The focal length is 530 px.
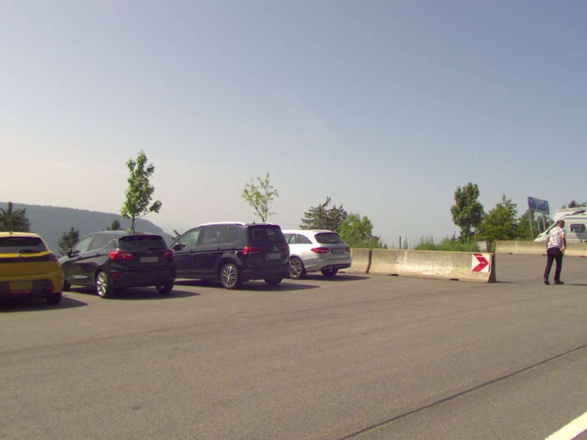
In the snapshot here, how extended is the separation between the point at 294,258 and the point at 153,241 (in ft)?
16.8

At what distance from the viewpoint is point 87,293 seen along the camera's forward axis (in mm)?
12278

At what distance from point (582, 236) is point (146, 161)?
2736 cm

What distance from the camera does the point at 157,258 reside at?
1162cm

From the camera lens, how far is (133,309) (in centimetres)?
953

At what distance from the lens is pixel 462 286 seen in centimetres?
1336

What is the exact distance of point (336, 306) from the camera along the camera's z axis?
9.85 m

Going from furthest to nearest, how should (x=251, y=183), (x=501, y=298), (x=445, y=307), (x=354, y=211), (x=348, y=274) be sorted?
(x=354, y=211) → (x=251, y=183) → (x=348, y=274) → (x=501, y=298) → (x=445, y=307)

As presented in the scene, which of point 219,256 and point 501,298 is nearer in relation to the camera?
point 501,298

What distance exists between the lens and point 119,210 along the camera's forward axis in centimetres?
1829

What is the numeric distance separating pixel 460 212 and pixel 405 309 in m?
29.1

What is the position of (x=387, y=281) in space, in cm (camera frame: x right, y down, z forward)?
(259, 165, 1484)

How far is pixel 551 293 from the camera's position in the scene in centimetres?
1254

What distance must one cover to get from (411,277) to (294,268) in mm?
3467

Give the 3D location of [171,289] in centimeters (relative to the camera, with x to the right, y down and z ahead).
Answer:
(-302, 165, 1289)

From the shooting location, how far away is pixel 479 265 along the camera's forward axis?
15.3 m

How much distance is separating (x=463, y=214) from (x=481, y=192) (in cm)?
188

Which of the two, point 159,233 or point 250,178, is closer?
point 159,233

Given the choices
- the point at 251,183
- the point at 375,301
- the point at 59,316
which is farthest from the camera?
the point at 251,183

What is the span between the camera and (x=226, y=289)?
41.9ft

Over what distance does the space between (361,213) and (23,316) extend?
31923 mm

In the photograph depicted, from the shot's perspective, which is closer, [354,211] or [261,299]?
[261,299]

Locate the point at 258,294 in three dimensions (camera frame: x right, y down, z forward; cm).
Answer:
(-80, 160, 1173)
